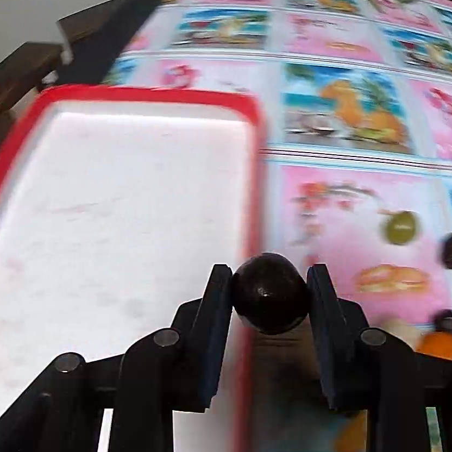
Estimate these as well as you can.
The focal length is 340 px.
To grasp the dark round fruit, the gripper must open about 25mm.
Looking through the camera, the red-edged white tray is about 212mm away.
A string stretched from the red-edged white tray at (95, 223) to the dark round fruit at (270, 294) would measure 162mm.
